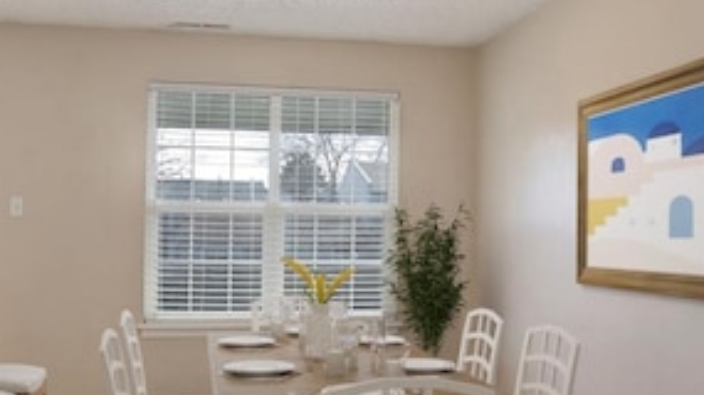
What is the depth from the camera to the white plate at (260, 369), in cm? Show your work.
Edge pixels: (223, 368), (297, 368)
True size parallel to the image plane ≈ 26.1 cm
Size in the image = 297 − 223 = 74 px
Focal length ≈ 810 px
Distance = focal length × true size ÷ size in the image = 810 × 26.1 ÷ 74 = 285.7 cm
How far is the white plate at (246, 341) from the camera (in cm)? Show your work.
Edge pixels: (217, 342), (276, 340)
True size parallel to the image plane ≈ 26.2 cm
Size in the image = √((276 − 217)² + (342 − 340)²) = 59 px
Distance = focal length × true size ÷ size in the image = 810 × 26.2 ÷ 59 = 359.7 cm
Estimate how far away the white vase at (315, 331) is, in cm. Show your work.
Edge pixels: (317, 303), (317, 360)
True size parallel to the image plane ≈ 22.4 cm
Size in the image = 360 − 303 = 57 px
Distance = focal length × true size ÷ size in the image = 810 × 22.4 ÷ 57 = 318.3 cm
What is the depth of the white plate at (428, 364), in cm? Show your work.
Edge pixels: (400, 366), (456, 366)
True size parallel to the image plane ≈ 20.9 cm
Size in the image = 456 − 400 = 56 px
Distance = focal length × true size ÷ size in the image = 810 × 20.9 ÷ 56 = 302.3 cm
